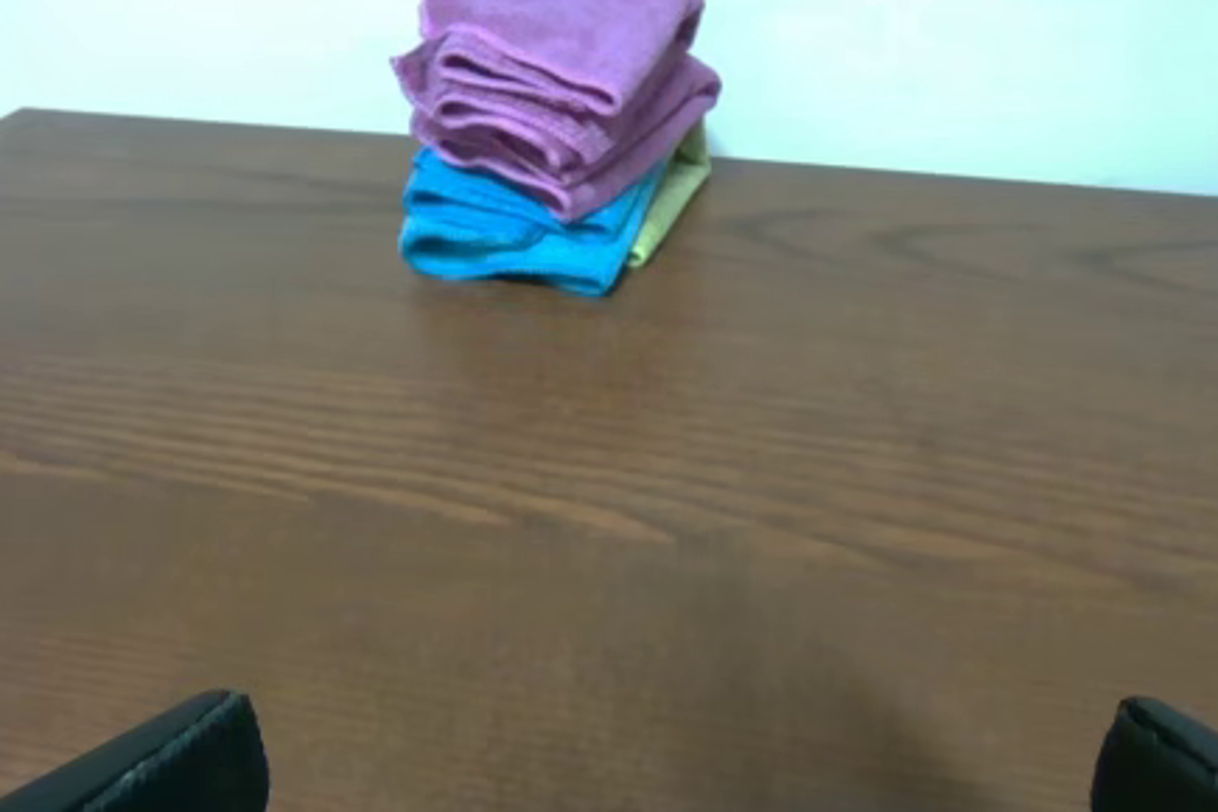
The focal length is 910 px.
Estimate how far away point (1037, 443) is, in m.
0.380
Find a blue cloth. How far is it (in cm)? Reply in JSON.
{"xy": [483, 233], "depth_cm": 45.2}
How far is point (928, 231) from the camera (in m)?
0.527
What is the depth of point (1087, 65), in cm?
56.7
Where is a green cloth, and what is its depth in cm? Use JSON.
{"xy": [651, 233], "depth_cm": 49.5}
